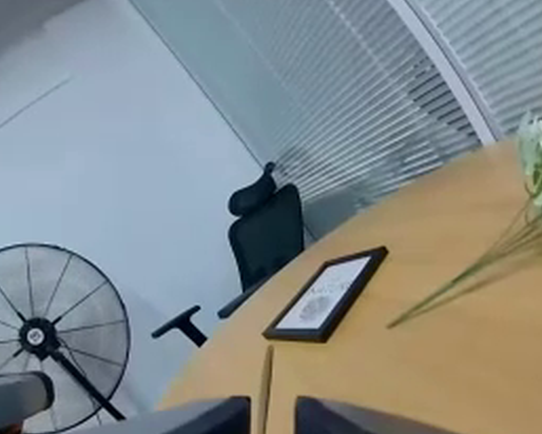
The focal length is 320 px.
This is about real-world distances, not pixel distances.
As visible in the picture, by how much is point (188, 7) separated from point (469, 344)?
4.765 feet

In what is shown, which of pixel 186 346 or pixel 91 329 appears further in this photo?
pixel 186 346

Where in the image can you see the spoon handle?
(262, 411)

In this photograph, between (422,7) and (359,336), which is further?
(422,7)

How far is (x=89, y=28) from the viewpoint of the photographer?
5.157 feet

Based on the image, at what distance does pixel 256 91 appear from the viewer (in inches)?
48.61

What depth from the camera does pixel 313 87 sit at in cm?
99.6

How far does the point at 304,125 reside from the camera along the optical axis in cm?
114.9

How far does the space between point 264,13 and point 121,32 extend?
1.141 m

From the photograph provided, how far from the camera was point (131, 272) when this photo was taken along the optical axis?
4.891 feet

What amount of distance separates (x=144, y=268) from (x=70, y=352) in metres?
0.535

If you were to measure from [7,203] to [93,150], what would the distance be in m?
0.537

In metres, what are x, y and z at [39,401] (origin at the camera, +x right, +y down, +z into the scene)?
(-0.131, 0.102, 0.138)

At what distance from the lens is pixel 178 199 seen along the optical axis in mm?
1568

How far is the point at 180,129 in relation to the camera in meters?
1.599

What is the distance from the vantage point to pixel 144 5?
1.416 metres

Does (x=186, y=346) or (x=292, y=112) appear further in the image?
(x=186, y=346)

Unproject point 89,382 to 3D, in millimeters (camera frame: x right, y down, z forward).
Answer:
(-756, 677, 1112)
